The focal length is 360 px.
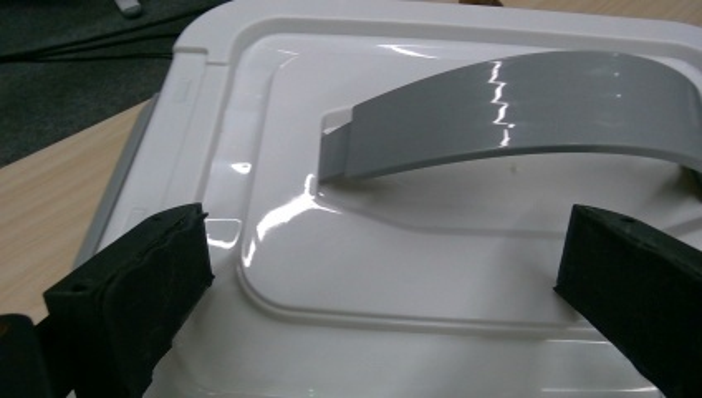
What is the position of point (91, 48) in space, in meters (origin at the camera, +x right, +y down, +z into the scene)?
(-0.910, -0.527, 1.256)

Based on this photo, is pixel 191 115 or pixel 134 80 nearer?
pixel 191 115

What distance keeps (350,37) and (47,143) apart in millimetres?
1254

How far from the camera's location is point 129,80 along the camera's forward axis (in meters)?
1.187

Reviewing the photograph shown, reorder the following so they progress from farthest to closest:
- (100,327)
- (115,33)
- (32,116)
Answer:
(115,33)
(32,116)
(100,327)

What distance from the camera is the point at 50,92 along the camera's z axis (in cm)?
114.4

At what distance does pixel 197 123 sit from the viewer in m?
0.129

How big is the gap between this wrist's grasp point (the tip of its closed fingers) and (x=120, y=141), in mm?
257

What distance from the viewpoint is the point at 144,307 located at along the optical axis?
0.215ft

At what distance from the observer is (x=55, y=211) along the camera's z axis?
245 millimetres

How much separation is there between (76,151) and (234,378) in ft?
0.873

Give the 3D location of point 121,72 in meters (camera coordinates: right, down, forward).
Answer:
(-0.772, -0.427, 1.206)

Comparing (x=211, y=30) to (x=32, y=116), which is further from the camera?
(x=32, y=116)

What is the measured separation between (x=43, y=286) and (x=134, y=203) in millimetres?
189

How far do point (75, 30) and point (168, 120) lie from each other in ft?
5.300

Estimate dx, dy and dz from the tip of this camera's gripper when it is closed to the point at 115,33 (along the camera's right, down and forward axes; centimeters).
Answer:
(-86.9, -60.8, 119.0)

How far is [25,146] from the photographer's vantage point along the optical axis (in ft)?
3.387

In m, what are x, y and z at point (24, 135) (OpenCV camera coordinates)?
(-0.964, -0.187, 1.054)

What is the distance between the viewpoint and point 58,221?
0.242 metres

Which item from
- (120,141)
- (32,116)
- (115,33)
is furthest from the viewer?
(115,33)

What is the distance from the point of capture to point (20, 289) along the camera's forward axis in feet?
0.712

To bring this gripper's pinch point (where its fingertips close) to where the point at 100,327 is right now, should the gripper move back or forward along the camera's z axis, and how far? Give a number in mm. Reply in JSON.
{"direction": "back", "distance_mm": 56}

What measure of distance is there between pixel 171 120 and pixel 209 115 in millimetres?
13

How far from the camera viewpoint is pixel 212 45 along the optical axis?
0.145 m

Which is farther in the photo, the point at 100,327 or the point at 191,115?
the point at 191,115

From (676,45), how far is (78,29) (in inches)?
67.34
